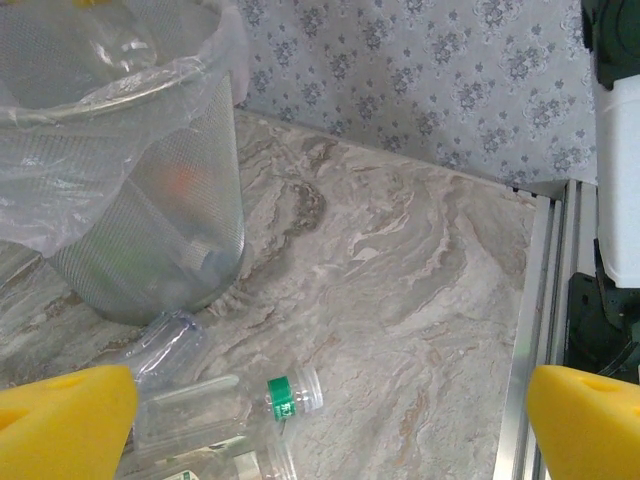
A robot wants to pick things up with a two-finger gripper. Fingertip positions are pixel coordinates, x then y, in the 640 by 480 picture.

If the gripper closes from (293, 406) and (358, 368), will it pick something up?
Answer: No

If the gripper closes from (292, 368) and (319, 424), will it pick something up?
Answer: Yes

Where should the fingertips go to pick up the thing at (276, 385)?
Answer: [[285, 370], [301, 428]]

